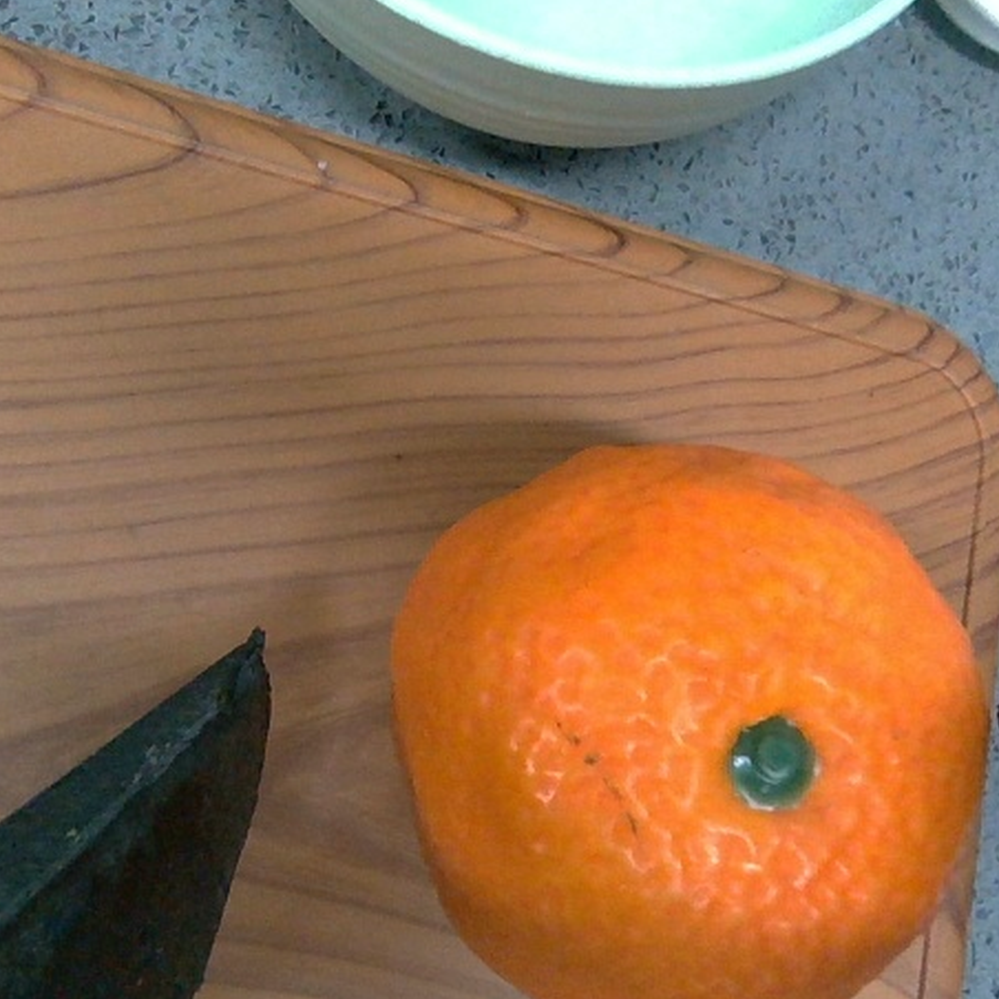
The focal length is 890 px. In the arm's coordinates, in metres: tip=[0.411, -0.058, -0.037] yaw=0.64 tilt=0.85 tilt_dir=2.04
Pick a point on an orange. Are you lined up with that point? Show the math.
Orange: at (690, 730)
Going straight down, the gripper lands at: (636, 681)
Offset right in the image ≈ -0.001 m
Offset up in the image ≈ -0.007 m
Image right, in the arm's axes = (cos(yaw), sin(yaw)) = (cos(0.64), sin(0.64)) = (0.802, 0.597)
Image up, in the arm's axes = (-sin(yaw), cos(yaw)) = (-0.597, 0.802)
Move = offset right × image right + offset up × image up = -0.001 × (0.802, 0.597) + (-0.007) × (-0.597, 0.802) = (0.003, -0.006) m
New position = tip + move = (0.411, -0.058) + (0.003, -0.006) = (0.414, -0.064) m
Distance to move = √(0.003² + (-0.006)²) = 0.007 m
Lined up (within 0.02 m)? 0.007 < 0.02, so yes
